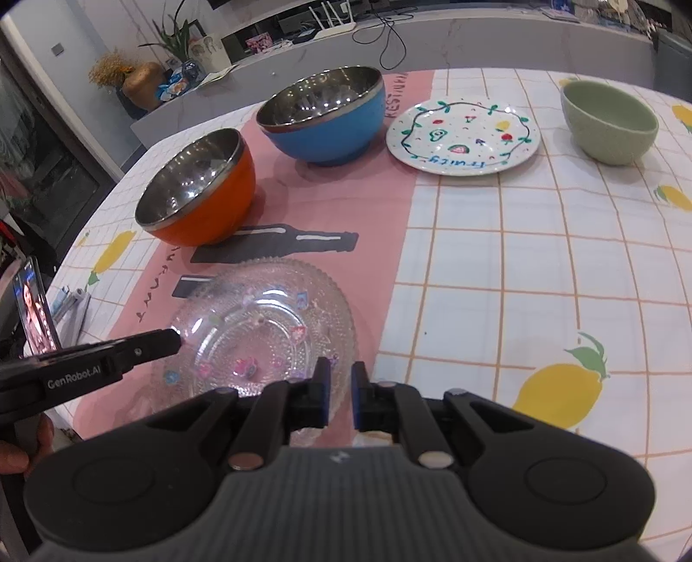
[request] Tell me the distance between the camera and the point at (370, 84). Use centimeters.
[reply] I'd say 27.2 cm.
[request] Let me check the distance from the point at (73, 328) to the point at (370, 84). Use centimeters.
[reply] ~46.7 cm
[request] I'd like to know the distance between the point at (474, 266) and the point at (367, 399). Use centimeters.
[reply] approx 13.9 cm
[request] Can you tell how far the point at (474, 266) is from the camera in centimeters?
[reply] 19.9 cm, roughly.
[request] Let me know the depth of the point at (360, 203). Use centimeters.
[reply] 26.4 cm or so.
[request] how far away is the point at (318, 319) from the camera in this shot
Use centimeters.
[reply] Around 18.0 cm.
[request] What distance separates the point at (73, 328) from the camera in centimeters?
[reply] The camera is 32.1 cm from the point at (73, 328).
